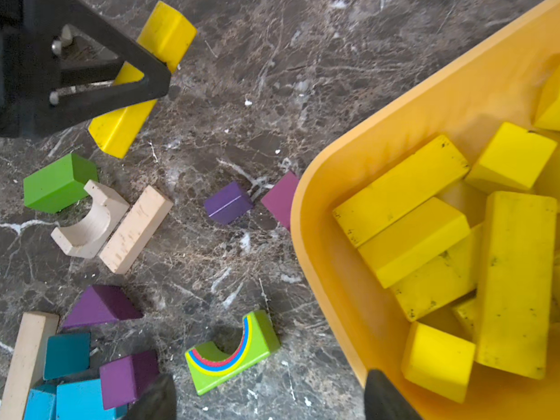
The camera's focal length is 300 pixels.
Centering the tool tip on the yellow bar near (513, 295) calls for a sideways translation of 13.0 cm right.
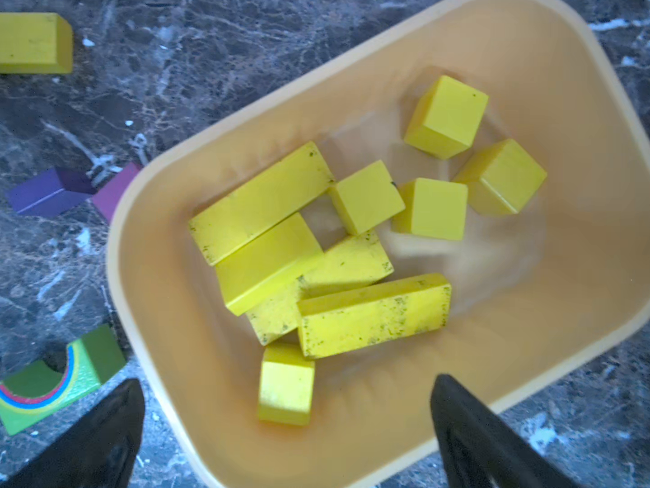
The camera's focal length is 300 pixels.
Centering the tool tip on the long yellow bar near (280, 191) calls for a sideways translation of 0.5 cm left.
